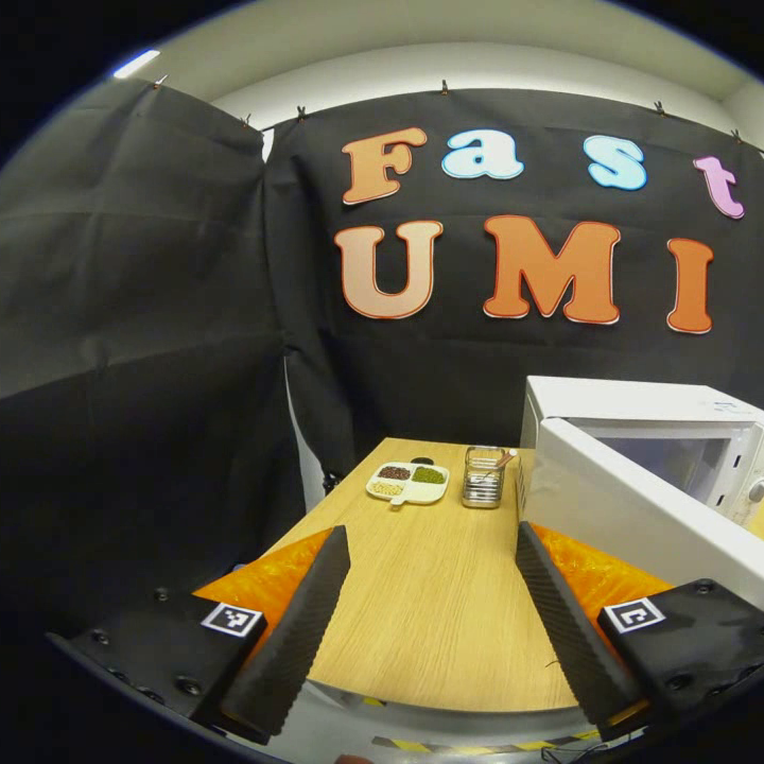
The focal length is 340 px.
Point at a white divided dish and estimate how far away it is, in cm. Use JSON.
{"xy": [418, 491], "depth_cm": 64.6}
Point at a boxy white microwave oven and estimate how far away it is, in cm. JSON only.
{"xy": [692, 475], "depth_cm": 41.4}
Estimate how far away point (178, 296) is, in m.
0.669
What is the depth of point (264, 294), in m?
1.015
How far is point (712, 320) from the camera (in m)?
0.712
